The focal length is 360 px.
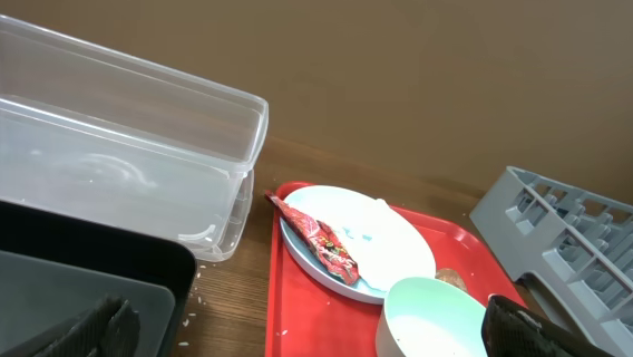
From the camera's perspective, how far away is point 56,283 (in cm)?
25.4

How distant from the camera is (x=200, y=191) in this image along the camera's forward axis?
0.306 meters

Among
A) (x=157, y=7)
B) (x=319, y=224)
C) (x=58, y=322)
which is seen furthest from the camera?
(x=157, y=7)

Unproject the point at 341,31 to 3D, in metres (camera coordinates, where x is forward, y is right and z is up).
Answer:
(0.542, 0.037, 0.218)

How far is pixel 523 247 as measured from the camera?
47.8 cm

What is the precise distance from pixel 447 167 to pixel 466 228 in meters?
0.142

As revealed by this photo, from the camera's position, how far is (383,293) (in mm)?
360

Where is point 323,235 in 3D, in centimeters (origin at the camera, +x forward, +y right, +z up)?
(37.5, 0.7, -6.0)

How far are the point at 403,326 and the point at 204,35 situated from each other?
47.1 centimetres

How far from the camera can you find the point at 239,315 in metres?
0.289

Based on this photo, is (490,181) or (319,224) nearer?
(319,224)

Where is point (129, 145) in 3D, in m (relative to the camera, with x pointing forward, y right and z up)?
(0.262, -0.137, 0.024)

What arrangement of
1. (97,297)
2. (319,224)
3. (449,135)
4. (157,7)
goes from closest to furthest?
1. (97,297)
2. (319,224)
3. (157,7)
4. (449,135)

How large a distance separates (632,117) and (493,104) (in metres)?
0.257

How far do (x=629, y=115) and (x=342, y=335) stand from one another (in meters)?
0.661

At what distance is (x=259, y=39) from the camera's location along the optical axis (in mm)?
541

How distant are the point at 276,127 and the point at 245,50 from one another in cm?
13.1

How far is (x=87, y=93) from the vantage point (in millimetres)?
419

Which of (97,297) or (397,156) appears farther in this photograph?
(397,156)

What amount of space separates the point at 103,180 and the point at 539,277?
49.0 centimetres

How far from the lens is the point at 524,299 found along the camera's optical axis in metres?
0.447

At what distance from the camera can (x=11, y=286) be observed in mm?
241

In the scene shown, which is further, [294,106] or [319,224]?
[294,106]
